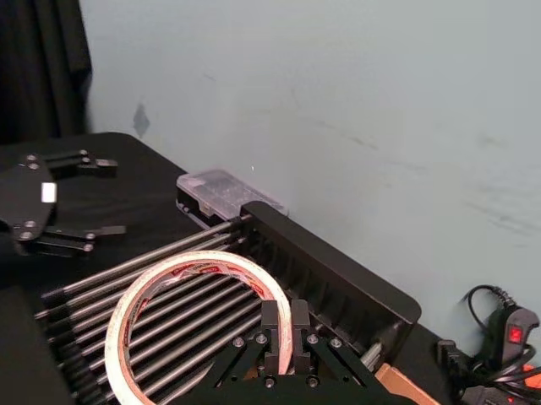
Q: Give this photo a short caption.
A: Robot gripper at a roll of tape
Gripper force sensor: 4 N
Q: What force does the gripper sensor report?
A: The gripper force sensor reports 4 N.
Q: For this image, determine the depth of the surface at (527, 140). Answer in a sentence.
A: The camera's distance to the surface at (527, 140) comes out to 27.0 centimeters.
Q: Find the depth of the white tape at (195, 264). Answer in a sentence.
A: The white tape at (195, 264) sits 18.9 centimeters from the camera.
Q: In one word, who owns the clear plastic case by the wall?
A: Unknown
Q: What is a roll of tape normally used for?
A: Sticking or sealing things
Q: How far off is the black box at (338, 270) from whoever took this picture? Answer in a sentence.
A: The black box at (338, 270) has a depth from the camera of 31.2 centimeters.
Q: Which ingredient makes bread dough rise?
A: Yeast
